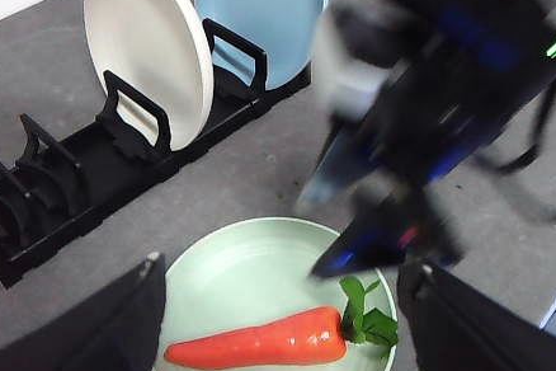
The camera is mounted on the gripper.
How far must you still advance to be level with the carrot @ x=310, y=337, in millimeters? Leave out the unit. 259
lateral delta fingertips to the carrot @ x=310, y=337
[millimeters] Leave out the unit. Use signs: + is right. 20
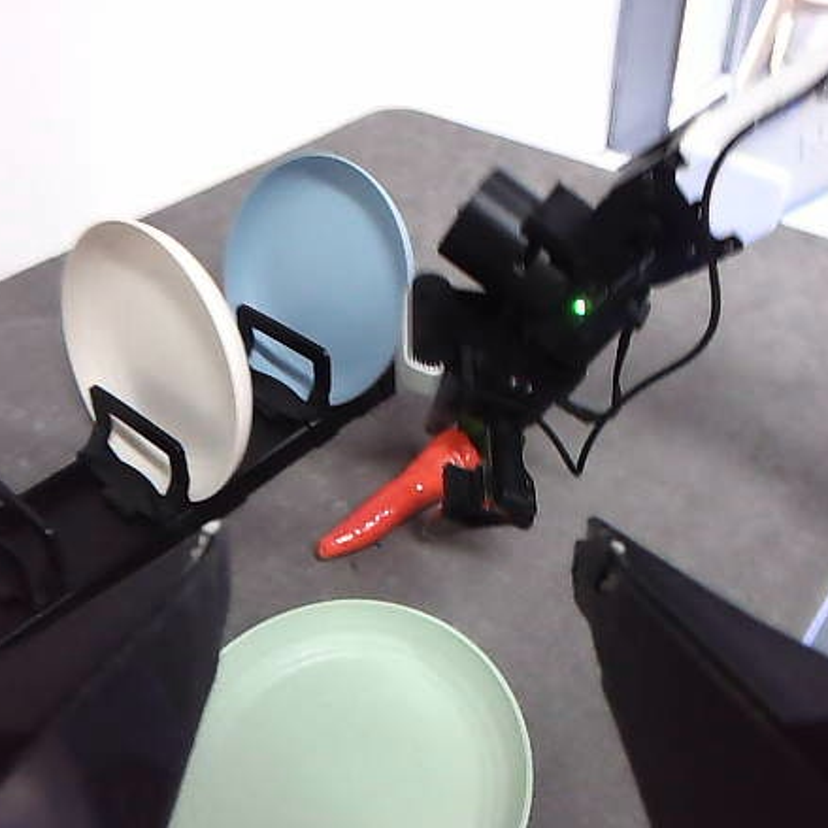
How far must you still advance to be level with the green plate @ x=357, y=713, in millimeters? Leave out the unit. 286
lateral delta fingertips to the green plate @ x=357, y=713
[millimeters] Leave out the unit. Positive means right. -29
